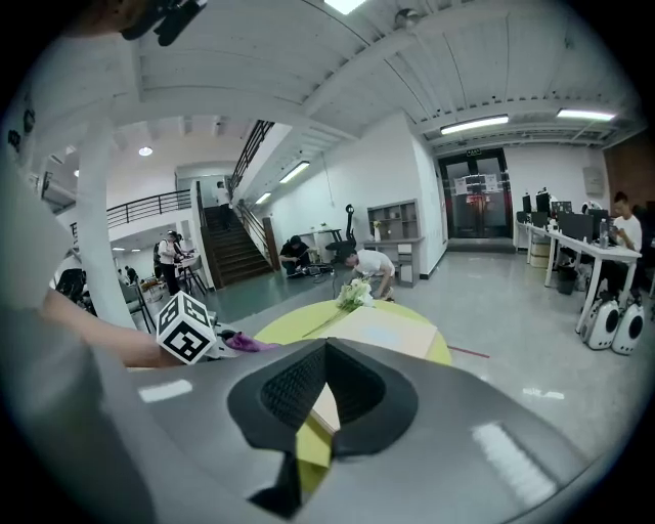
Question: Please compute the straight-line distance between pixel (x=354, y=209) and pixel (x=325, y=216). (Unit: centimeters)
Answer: 86.3 centimeters

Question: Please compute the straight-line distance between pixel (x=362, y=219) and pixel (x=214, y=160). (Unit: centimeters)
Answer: 696.2 centimeters

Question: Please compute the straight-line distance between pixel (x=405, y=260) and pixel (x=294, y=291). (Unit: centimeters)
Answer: 168.8 centimeters

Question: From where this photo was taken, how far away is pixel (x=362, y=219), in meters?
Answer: The camera is 2.900 meters from pixel (x=362, y=219).

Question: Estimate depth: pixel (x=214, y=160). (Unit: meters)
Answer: About 5.052 meters from the camera.

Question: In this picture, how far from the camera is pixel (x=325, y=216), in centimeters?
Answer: Around 361.3 centimeters.

